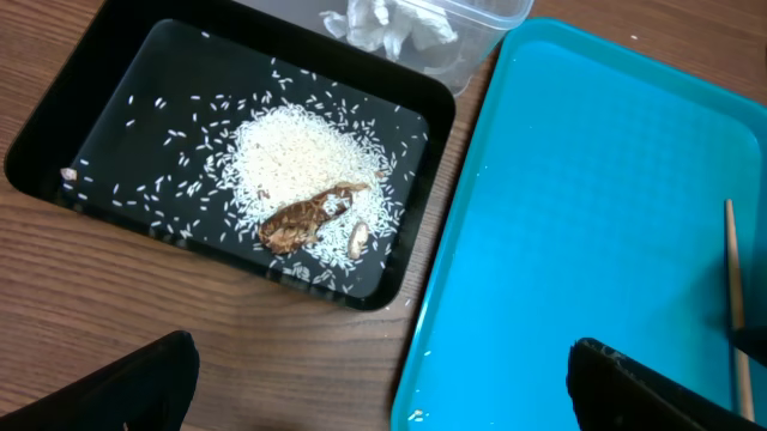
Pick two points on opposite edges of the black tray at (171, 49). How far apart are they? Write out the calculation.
Real size ~ 26.8 cm
Opposite edges: (60, 73), (424, 201)
Size in pixels = sqrt((424 - 60)**2 + (201 - 73)**2) = 386 px
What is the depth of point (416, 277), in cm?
30.8
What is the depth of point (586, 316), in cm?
32.1
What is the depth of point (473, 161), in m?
0.329
